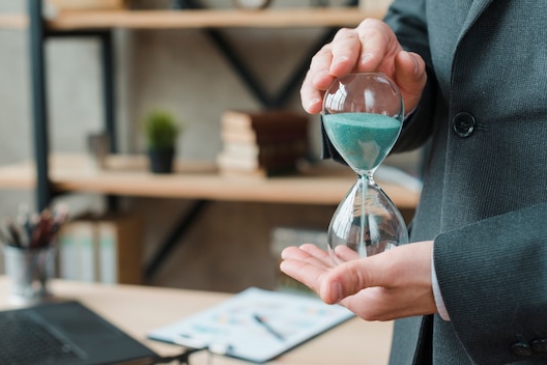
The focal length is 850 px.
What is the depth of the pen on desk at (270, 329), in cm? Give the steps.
Opposite edges: (252, 314), (283, 340)
True size ≈ 7.1 cm
Size in pixels = √((283 − 252)² + (340 − 314)²) = 40 px
Distance from the camera = focal length × true size ÷ size in pixels = 850 × 7.1 ÷ 40 = 150.9 cm
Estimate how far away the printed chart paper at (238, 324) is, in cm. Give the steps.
Opposite edges: (148, 337), (353, 314)
True size ≈ 36.6 cm
Size in pixels = √((353 − 148)² + (337 − 314)²) = 206 px
Distance from the camera = focal length × true size ÷ size in pixels = 850 × 36.6 ÷ 206 = 151.0 cm
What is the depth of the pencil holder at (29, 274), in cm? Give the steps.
Opposite edges: (28, 248), (28, 304)
True size ≈ 10.9 cm
Size in pixels = 304 − 248 = 56 px
Distance from the camera = focal length × true size ÷ size in pixels = 850 × 10.9 ÷ 56 = 165.4 cm
